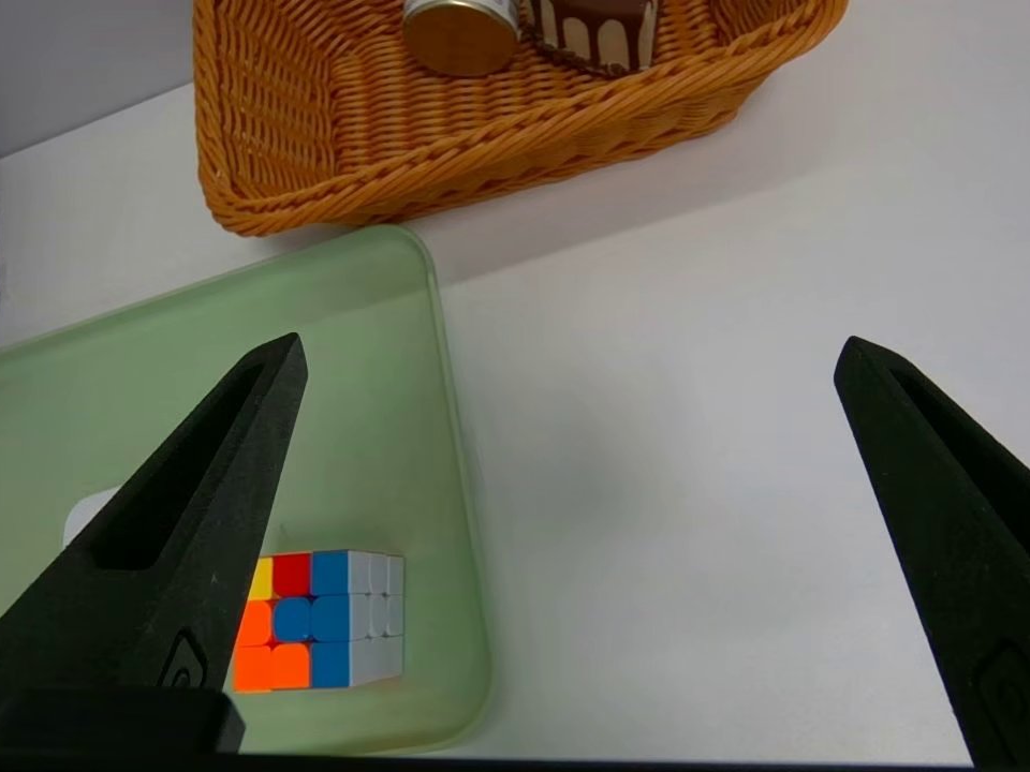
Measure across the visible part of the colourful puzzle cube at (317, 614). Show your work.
Real size ≈ 5.4 cm
Edge pixels: (315, 552), (320, 687)
Apparent size = sqrt((320 - 315)^2 + (687 - 552)^2) = 135 px
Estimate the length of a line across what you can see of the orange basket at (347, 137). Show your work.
Real size ≈ 26.4 cm
Edge pixels: (196, 117), (731, 117)
Apparent size = 731 - 196 = 535 px
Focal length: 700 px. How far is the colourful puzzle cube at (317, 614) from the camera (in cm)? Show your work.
Distance from the camera = focal length * real size / apparent size = 700 * 5.4 / 135 = 28.0 cm
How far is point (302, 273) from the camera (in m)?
0.405
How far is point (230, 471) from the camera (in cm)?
8.7
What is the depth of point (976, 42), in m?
0.339
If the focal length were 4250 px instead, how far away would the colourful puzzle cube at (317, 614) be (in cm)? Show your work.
Distance from the camera = focal length * real size / apparent size = 4250 * 5.4 / 135 = 170.0 cm
